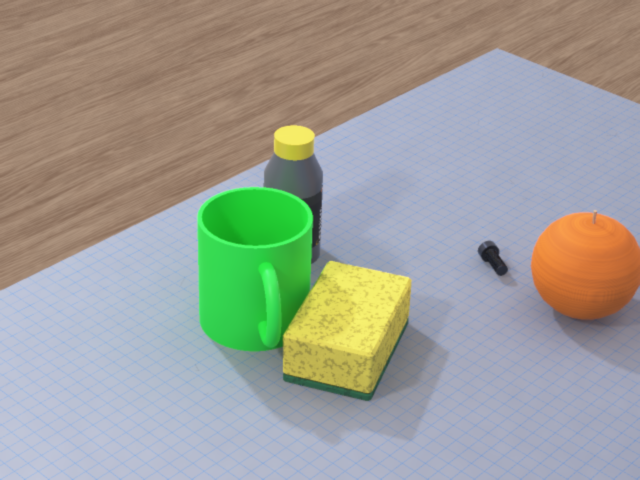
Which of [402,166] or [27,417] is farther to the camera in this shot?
[402,166]

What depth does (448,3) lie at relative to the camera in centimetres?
384.8

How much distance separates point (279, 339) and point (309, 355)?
0.080 feet

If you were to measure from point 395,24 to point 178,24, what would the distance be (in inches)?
22.49

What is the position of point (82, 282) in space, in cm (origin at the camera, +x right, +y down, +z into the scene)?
(-18.0, 3.2, 106.4)

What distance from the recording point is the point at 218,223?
1.018 m

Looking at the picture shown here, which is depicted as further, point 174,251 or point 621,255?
point 174,251

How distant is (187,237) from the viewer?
1.120 m

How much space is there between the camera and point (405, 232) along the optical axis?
1.136 metres

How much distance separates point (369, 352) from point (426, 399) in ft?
0.190

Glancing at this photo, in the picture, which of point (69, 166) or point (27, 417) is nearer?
point (27, 417)

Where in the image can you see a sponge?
[347,330]

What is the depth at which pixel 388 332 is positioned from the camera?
0.966 metres

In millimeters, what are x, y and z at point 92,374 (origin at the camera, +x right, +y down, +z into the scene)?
(-157, 93, 971)

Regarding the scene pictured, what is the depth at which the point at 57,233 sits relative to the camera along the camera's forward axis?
2823 mm

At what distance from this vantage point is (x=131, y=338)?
1.007 meters

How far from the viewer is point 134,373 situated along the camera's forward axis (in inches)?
38.33

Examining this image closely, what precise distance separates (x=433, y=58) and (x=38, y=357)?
2670 mm
